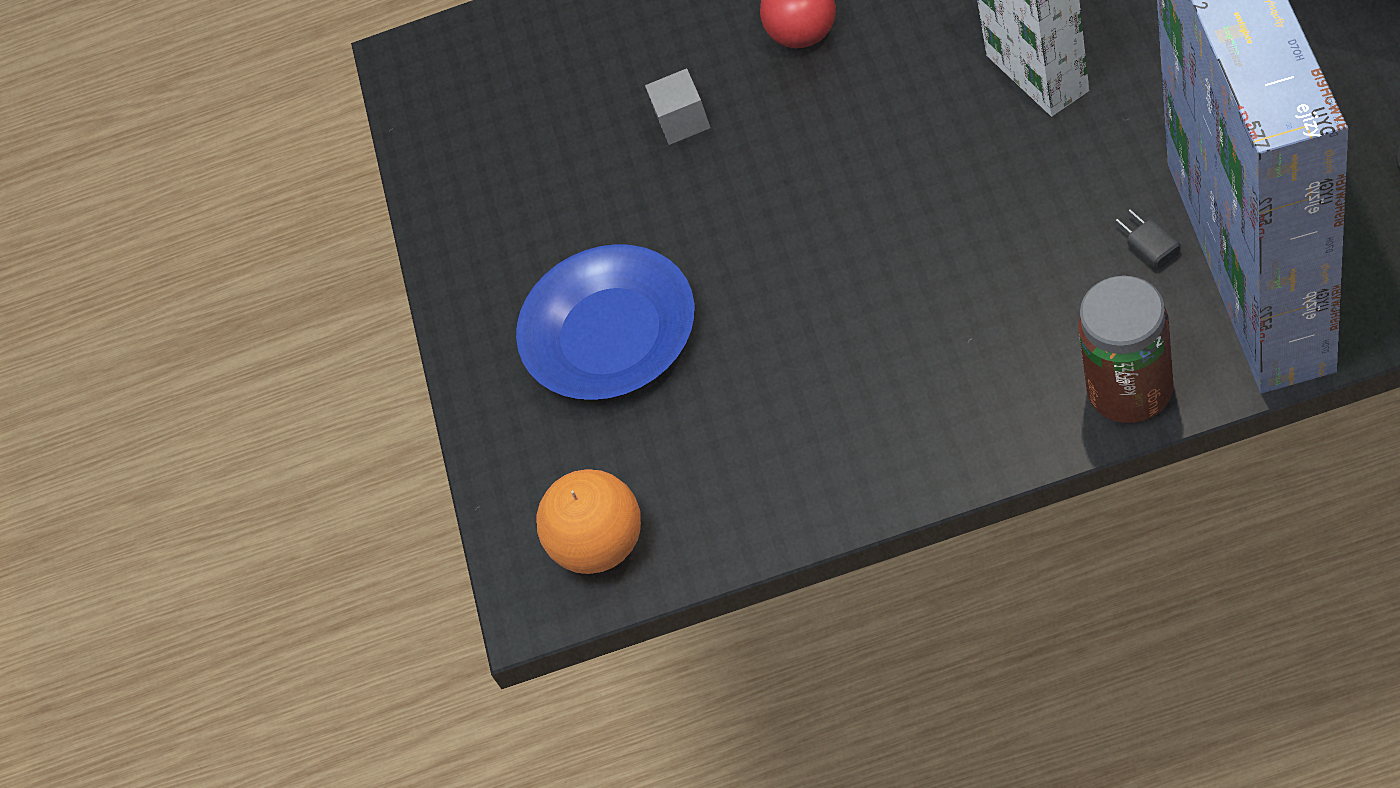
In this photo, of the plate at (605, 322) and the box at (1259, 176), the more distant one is the plate.
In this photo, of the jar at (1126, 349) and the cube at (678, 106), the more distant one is the cube.
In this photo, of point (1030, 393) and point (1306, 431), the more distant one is point (1306, 431).
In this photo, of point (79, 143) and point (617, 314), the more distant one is point (79, 143).
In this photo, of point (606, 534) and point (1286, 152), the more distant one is point (606, 534).
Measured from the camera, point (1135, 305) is five feet away.
